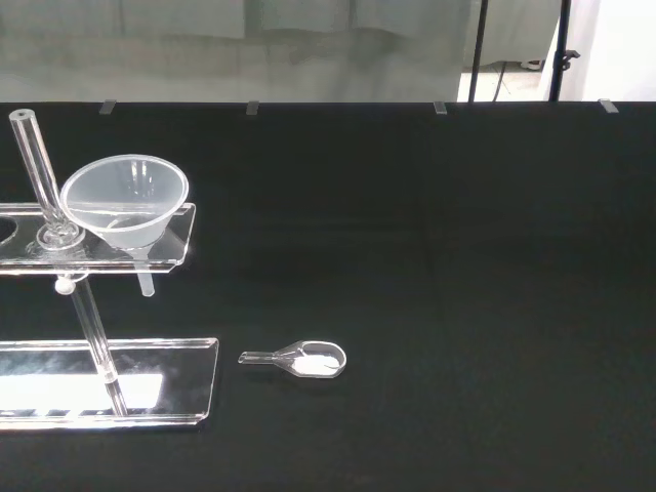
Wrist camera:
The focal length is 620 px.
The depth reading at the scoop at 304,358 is 25 in.
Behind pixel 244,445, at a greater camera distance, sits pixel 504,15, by 55 in.
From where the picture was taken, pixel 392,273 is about 29 in away.
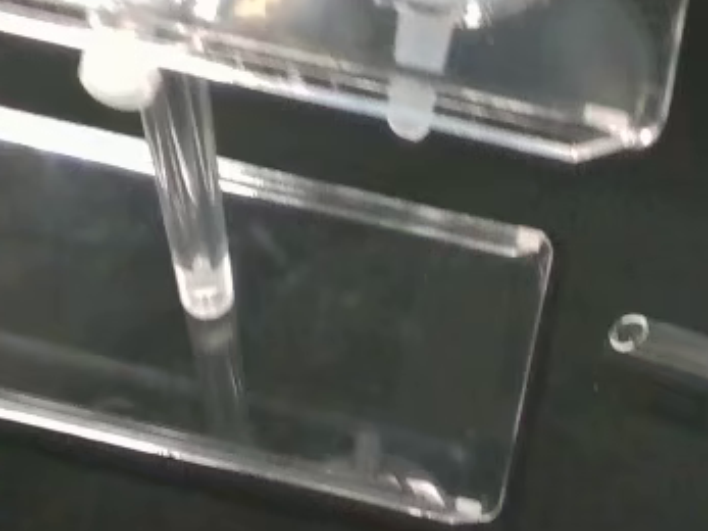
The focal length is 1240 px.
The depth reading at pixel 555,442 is 14 in.
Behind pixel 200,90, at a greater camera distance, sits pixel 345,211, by 4 in.
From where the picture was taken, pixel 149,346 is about 15 in away.
